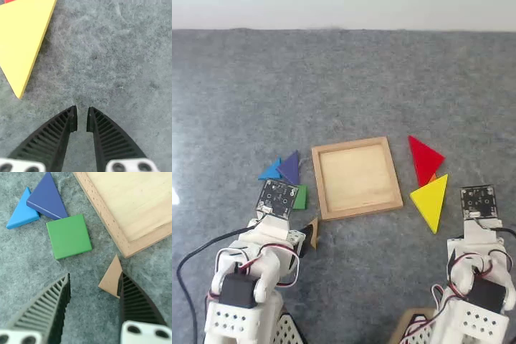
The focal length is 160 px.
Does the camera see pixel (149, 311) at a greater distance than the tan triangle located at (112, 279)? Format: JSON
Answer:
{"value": false}
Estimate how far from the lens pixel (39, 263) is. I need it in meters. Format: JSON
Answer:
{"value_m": 0.144}
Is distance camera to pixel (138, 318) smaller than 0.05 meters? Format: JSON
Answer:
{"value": false}
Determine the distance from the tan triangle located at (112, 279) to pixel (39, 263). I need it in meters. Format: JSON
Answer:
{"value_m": 0.065}
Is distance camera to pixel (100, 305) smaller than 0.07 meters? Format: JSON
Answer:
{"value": false}
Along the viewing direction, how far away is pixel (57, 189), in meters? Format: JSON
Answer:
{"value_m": 0.151}
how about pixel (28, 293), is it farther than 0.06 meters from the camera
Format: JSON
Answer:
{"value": true}
